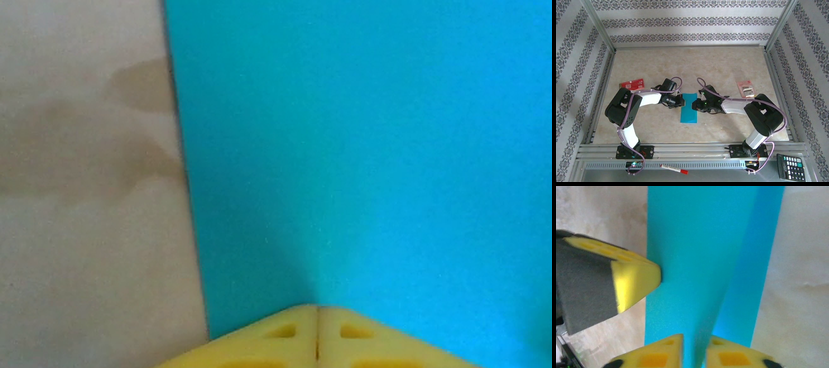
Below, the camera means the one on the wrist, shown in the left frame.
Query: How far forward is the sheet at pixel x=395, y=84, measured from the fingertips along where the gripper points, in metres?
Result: 0.012 m
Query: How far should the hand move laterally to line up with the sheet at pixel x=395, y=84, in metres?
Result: 0.013 m to the right
